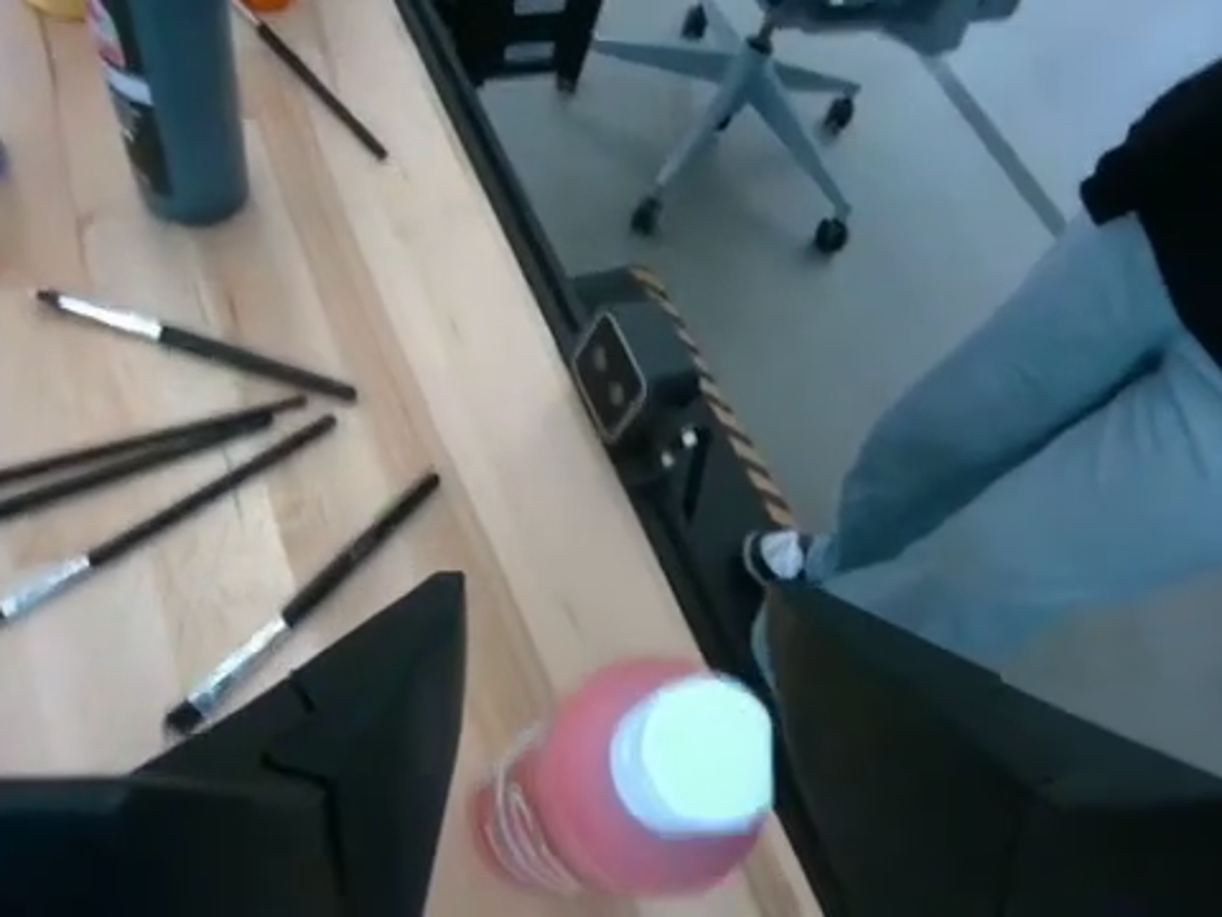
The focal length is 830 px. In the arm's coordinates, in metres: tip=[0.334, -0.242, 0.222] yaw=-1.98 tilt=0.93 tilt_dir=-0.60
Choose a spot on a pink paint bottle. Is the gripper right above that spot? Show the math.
Pink paint bottle: at (602, 803)
Where the gripper would land: (425, 835)
Error right in the picture ≈ 0.019 m
Error up in the picture ≈ -0.011 m (measured parallel to the ground, though from here the point appears above the landing spot)
Picture right, in the arm's axes = (cos(yaw), sin(yaw)) = (cos(-1.98), sin(-1.98)) = (-0.398, -0.917)
Picture up, in the arm's axes = (-sin(yaw), cos(yaw)) = (0.917, -0.398)
Move = error right × picture right + error up × picture up = 0.019 × (-0.398, -0.917) + (-0.011) × (0.917, -0.398) = (-0.018, -0.013) m
New position = tip + move = (0.334, -0.242) + (-0.018, -0.013) = (0.316, -0.255) m
Distance to move = √((-0.018)² + (-0.013)²) = 0.022 m
Lined up (within 0.02 m)? 0.022 ≥ 0.02, so no
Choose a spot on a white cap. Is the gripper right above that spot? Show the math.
White cap: at (703, 755)
Where the gripper would land: (425, 835)
Error right in the picture ≈ 0.031 m
Error up in the picture ≈ -0.006 m (measured parallel to the ground, though from here the point appears above the landing spot)
Picture right, in the arm's axes = (cos(yaw), sin(yaw)) = (cos(-1.98), sin(-1.98)) = (-0.398, -0.917)
Picture up, in the arm's axes = (-sin(yaw), cos(yaw)) = (0.917, -0.398)
Move = error right × picture right + error up × picture up = 0.031 × (-0.398, -0.917) + (-0.006) × (0.917, -0.398) = (-0.018, -0.026) m
New position = tip + move = (0.334, -0.242) + (-0.018, -0.026) = (0.316, -0.268) m
Distance to move = √((-0.018)² + (-0.026)²) = 0.032 m
Lined up (within 0.02 m)? 0.032 ≥ 0.02, so no
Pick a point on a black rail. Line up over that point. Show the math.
Black rail: at (543, 276)
Where the gripper would land: (425, 835)
Error right in the picture ≈ 0.034 m
Error up in the picture ≈ 0.250 m
Picture right, in the arm's axes = (cos(yaw), sin(yaw)) = (cos(-1.98), sin(-1.98)) = (-0.398, -0.917)
Picture up, in the arm's axes = (-sin(yaw), cos(yaw)) = (0.917, -0.398)
Move = error right × picture right + error up × picture up = 0.034 × (-0.398, -0.917) + 0.250 × (0.917, -0.398) = (0.216, -0.131) m
New position = tip + move = (0.334, -0.242) + (0.216, -0.131) = (0.550, -0.373) m
Distance to move = √(0.216² + (-0.131)²) = 0.253 m
Lined up to begin with (within 0.02 m)? 0.253 ≥ 0.02, so no
